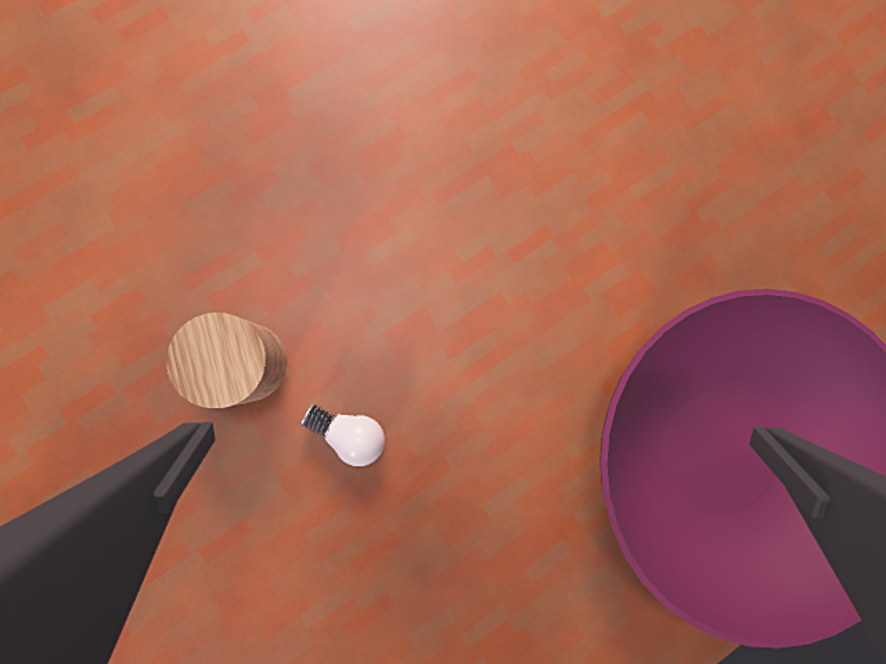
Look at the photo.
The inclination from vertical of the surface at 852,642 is 0 degrees.
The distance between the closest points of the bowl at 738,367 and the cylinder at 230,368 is 15.6 centimetres.
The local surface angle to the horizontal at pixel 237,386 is 0 degrees.
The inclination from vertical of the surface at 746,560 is 55 degrees.
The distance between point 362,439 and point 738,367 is 21.0 centimetres.
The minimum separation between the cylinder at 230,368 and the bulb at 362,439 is 2.1 centimetres.
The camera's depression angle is 83 degrees.
